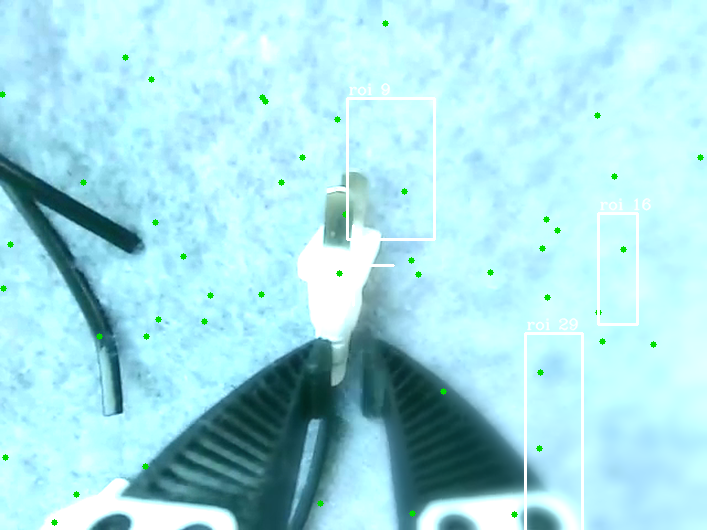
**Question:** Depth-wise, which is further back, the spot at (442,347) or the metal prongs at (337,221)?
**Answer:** The spot at (442,347)

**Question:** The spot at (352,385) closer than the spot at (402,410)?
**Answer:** No

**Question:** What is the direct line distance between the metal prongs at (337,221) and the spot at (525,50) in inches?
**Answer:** 2.0 inches

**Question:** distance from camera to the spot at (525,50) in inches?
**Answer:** 4.0 inches

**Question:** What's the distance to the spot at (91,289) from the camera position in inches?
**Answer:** 5.4 inches

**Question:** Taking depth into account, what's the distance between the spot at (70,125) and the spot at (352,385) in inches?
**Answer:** 3.8 inches

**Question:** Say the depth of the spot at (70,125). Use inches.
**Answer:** 4.9 inches

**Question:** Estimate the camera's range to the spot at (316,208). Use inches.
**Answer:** 4.7 inches

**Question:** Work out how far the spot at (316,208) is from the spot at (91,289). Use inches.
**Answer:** 2.7 inches

